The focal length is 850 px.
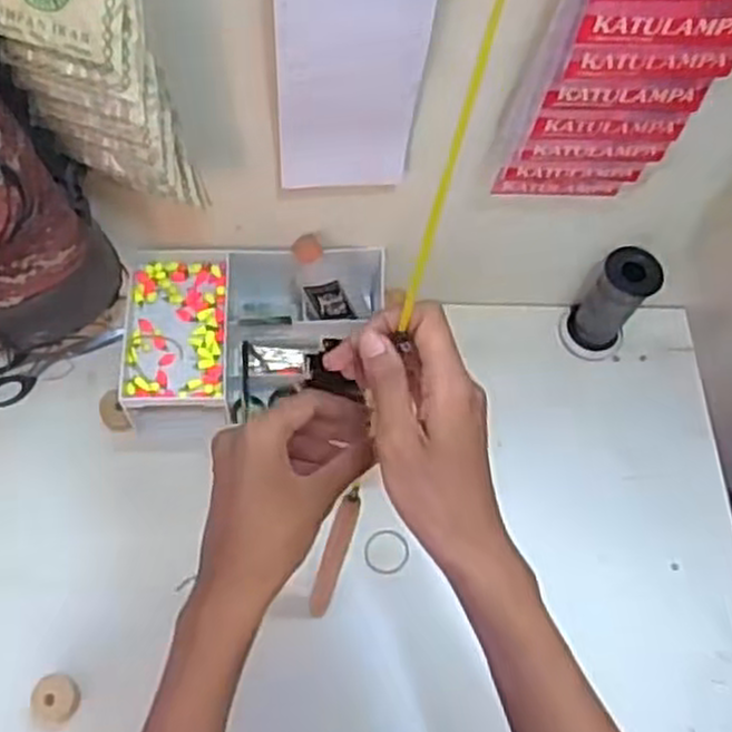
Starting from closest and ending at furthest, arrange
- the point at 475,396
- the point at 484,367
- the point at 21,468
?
1. the point at 475,396
2. the point at 21,468
3. the point at 484,367

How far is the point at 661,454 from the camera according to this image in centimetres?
79.6

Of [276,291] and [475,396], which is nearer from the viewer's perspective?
[475,396]

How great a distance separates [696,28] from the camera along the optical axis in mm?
480

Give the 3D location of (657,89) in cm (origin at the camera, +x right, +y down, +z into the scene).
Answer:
(17.8, -17.3, 53.1)

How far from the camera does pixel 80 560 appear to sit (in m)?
0.74

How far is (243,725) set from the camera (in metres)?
0.69

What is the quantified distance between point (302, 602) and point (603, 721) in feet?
1.10

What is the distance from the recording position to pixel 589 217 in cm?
70.6

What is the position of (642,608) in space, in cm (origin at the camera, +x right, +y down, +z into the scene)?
(22.4, 19.6, 76.3)

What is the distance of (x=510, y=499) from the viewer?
799mm

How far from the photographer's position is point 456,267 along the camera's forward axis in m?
0.76

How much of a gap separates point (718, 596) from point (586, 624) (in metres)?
0.11

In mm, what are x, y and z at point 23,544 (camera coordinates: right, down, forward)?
(-303, 155, 740)

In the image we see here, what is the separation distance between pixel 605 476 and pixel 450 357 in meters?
0.39

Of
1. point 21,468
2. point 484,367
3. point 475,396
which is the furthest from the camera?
point 484,367

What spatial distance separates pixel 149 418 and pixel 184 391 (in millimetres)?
76

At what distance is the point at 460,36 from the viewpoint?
0.54 meters

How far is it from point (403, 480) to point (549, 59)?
0.27m

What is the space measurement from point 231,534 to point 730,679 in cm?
47.7

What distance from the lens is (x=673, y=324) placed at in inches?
33.84

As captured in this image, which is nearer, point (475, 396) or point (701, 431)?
point (475, 396)
